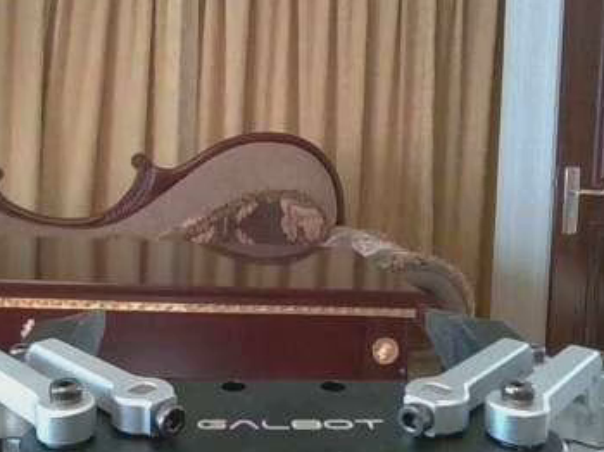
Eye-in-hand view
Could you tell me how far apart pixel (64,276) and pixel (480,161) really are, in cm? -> Roughly 275 cm
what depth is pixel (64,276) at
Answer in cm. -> Roughly 105 cm
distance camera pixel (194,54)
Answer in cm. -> Roughly 310 cm
